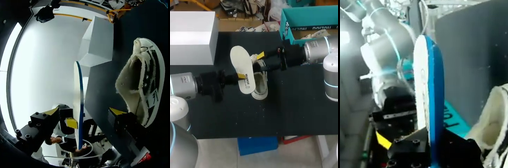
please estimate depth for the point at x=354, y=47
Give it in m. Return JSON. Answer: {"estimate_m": 4.37}
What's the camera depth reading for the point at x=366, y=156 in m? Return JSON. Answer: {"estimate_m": 2.88}
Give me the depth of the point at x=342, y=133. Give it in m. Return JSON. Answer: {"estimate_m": 3.01}
